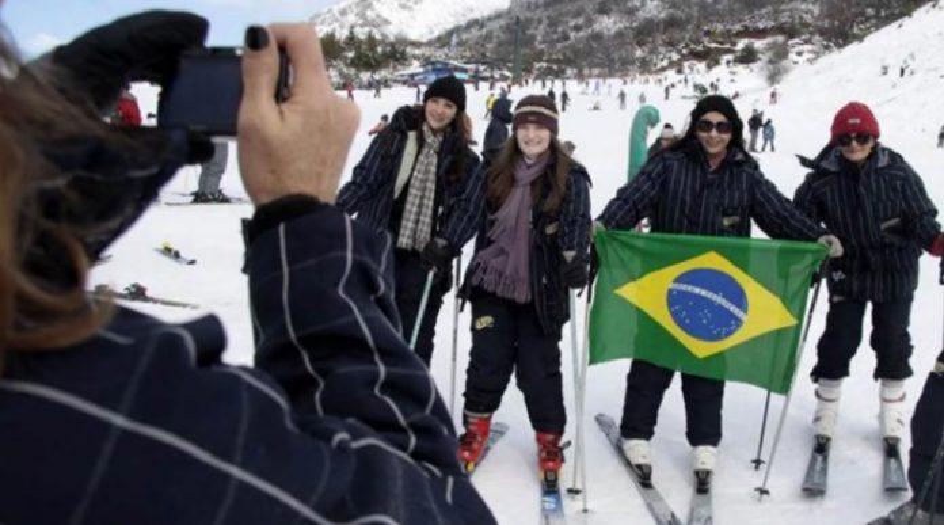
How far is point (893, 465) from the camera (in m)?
4.275
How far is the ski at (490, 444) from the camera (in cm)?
471.1
